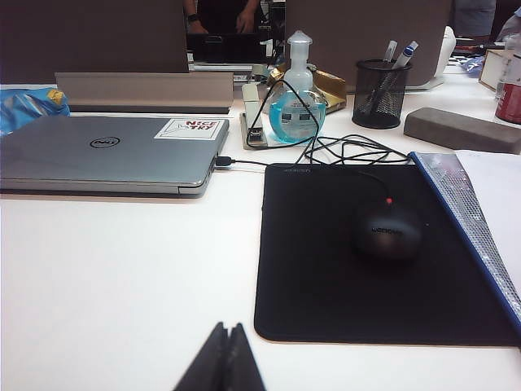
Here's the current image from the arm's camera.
Identify whichever of the blue soap bottle at column 294, row 125 and the dark mouse at column 386, row 232 lies farther from the camera. blue soap bottle
Width of the dark mouse at column 386, row 232 greater than 3.6 inches? no
